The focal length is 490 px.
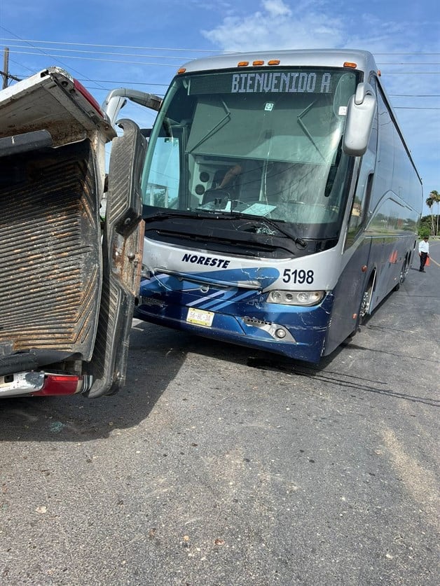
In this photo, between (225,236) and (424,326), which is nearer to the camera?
(225,236)

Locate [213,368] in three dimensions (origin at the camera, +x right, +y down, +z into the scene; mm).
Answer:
(-72, 820, 5309)

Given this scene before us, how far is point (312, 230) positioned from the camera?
4.71 m

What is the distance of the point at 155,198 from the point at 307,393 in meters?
2.70

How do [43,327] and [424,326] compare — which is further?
[424,326]

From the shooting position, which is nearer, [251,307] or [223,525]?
[223,525]

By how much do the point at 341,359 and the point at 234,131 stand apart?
3.05 meters

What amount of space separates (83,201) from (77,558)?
2.22m

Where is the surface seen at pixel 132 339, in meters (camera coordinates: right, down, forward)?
(-1.09, 0.57, 6.09)

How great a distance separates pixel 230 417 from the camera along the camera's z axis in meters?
4.07

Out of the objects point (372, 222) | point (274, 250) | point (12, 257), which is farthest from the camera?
point (372, 222)

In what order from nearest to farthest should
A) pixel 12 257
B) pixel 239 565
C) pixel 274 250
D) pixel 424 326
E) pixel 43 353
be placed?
pixel 239 565 < pixel 43 353 < pixel 12 257 < pixel 274 250 < pixel 424 326

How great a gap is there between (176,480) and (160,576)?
80 cm

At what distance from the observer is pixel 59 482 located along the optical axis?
9.66 ft

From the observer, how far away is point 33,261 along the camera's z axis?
3.49 m

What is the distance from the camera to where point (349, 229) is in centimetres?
507

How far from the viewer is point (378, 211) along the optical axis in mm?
6910

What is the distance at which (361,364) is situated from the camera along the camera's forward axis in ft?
19.9

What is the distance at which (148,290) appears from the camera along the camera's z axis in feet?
17.9

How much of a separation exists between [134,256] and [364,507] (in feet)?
7.28

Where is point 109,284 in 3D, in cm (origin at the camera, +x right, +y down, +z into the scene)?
(-74, -6, 330)

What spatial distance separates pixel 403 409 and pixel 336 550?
2406 mm

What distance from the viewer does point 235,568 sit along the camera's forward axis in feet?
7.85
